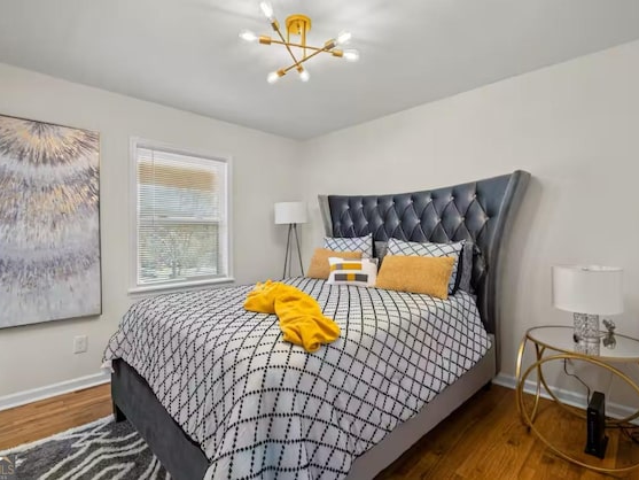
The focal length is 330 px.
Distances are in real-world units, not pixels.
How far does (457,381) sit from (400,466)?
617 mm

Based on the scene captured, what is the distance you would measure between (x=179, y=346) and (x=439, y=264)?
1764mm

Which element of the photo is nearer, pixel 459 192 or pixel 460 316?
pixel 460 316

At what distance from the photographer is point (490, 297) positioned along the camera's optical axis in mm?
2539

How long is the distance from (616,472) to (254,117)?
12.0 feet

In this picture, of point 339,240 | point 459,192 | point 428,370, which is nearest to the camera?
point 428,370

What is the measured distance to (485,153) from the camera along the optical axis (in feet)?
9.00

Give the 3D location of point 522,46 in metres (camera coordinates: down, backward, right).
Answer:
(-1.26, -2.19, 1.32)

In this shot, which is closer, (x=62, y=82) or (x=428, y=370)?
(x=428, y=370)

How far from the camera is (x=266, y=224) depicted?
3.97 m

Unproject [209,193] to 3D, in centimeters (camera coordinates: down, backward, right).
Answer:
(-49, -349, -117)

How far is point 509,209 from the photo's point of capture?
8.10 feet

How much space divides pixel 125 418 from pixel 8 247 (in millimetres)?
1439

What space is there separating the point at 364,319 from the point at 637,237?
1.87 meters

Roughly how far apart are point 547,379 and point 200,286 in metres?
3.08

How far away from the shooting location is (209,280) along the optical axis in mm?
3424

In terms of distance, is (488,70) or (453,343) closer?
(453,343)

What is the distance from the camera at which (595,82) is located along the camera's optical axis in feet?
7.42

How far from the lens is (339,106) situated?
10.3ft

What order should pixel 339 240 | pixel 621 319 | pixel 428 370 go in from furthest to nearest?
pixel 339 240 > pixel 621 319 > pixel 428 370

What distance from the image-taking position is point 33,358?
2425 mm

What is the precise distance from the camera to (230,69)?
2419 millimetres

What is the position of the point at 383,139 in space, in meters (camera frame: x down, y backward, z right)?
(-1.04, -3.45, 0.66)
